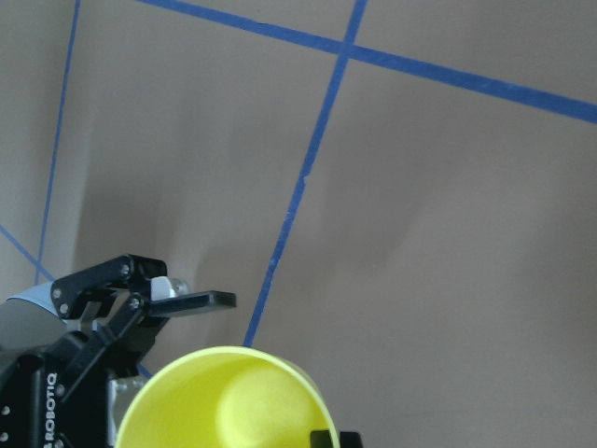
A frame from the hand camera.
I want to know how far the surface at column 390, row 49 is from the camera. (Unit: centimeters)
Approx. 30.4 cm.

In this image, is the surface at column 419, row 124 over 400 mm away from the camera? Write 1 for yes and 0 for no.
0

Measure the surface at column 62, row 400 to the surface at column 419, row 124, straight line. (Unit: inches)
Approx. 10.5 in.

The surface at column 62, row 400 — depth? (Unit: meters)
Approx. 0.208 m.

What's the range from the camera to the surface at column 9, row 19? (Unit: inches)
Approx. 23.2 in.

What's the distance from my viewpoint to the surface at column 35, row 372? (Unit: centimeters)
Approx. 20.9 cm.

